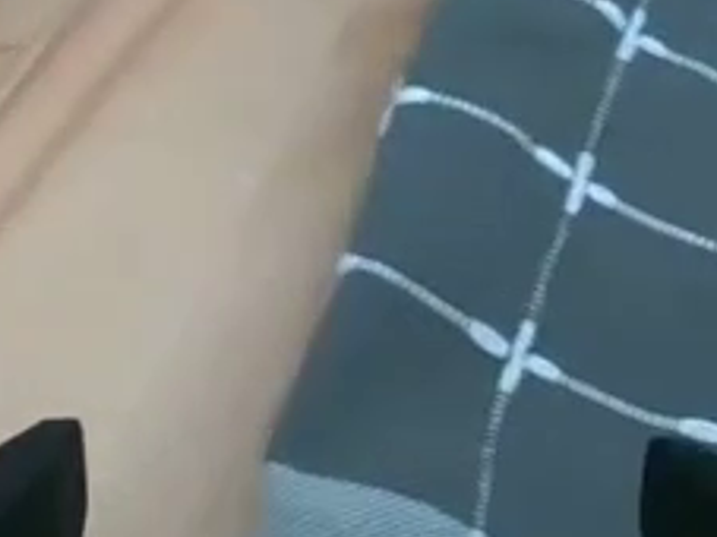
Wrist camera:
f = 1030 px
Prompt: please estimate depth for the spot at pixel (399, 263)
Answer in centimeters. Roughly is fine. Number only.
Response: 15

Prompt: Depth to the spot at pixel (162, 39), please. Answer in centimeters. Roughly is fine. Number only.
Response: 17

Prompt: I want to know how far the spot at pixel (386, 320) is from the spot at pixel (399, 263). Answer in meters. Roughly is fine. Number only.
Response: 0.01

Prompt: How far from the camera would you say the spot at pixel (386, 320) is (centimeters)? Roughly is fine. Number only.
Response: 14

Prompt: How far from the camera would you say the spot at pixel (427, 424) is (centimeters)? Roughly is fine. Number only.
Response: 14

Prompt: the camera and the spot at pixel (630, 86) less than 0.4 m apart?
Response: Yes

